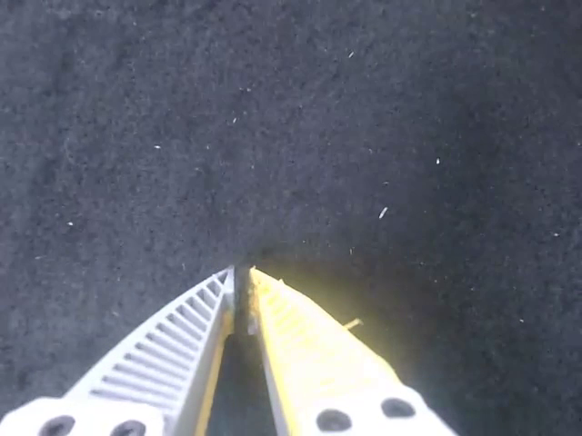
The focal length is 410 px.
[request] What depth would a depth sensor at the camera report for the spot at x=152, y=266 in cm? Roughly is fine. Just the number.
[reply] 14
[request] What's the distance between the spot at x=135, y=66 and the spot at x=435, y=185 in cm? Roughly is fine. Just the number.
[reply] 11
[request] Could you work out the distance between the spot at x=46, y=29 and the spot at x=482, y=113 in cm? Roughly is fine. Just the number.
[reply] 15
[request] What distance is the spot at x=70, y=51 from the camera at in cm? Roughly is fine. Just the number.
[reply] 14
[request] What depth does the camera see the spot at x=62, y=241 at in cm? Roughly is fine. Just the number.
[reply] 14
